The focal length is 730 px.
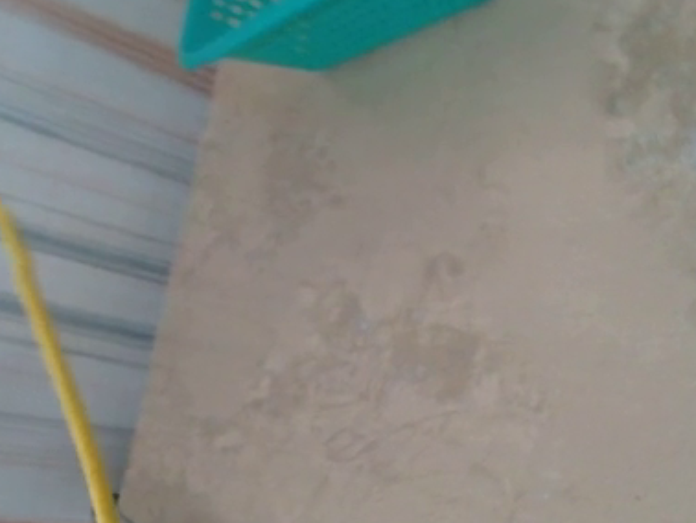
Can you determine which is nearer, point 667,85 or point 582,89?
point 667,85

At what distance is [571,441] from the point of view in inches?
12.77

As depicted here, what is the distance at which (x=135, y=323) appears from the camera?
783 millimetres

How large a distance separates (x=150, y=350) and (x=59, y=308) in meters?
0.108

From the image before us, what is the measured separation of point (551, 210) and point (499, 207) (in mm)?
35

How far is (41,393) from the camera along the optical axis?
0.724 metres

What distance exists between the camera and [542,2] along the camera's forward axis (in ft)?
1.362

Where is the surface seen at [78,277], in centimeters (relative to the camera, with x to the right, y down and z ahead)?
(-28.2, 1.7, 74.9)

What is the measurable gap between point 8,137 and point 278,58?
0.338m

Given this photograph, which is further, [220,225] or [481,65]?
[220,225]

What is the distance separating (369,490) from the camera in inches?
16.53

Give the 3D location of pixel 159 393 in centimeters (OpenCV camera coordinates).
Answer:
(-18.3, 12.7, 68.8)

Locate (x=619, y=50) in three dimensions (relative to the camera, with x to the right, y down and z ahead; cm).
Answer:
(13.1, -10.1, 36.3)

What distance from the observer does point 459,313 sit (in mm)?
401

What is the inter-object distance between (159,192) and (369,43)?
0.371 m

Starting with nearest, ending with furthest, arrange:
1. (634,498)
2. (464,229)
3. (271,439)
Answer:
(634,498) → (464,229) → (271,439)

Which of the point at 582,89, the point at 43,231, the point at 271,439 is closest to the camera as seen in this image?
the point at 582,89

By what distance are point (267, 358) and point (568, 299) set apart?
0.266 meters

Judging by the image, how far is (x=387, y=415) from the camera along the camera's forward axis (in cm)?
42.5

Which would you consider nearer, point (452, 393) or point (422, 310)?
point (452, 393)

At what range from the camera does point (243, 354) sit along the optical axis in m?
0.578

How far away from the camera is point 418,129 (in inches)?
18.63

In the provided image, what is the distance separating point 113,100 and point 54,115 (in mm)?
65
